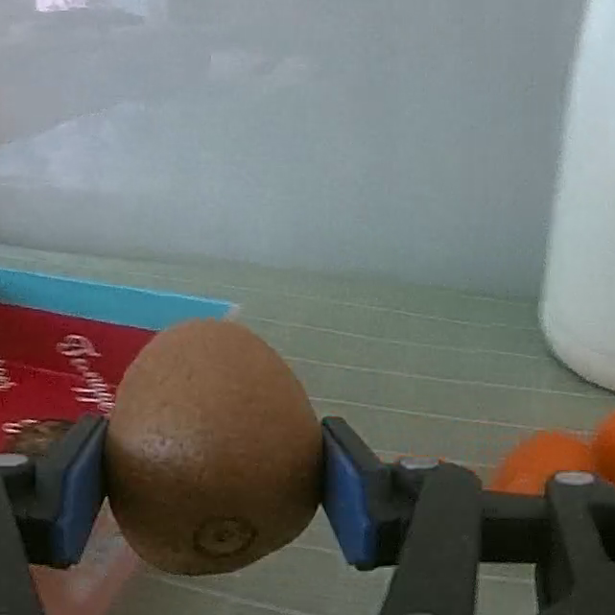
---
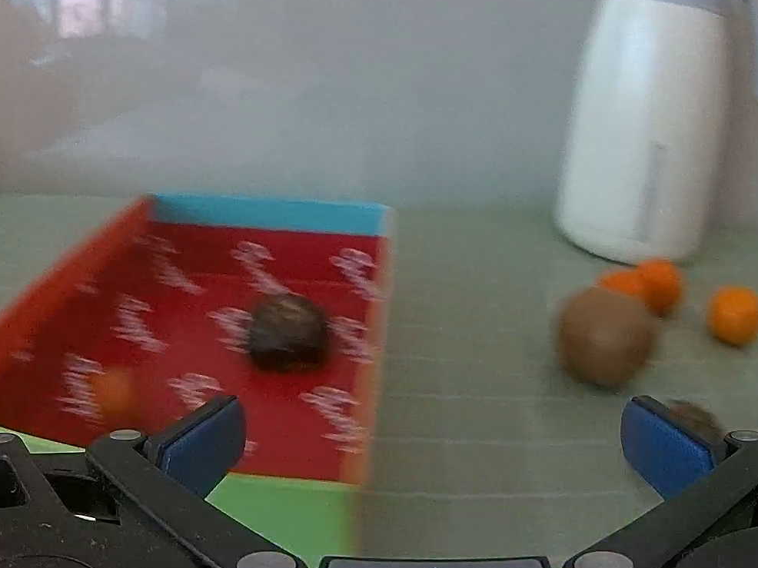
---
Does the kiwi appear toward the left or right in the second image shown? right
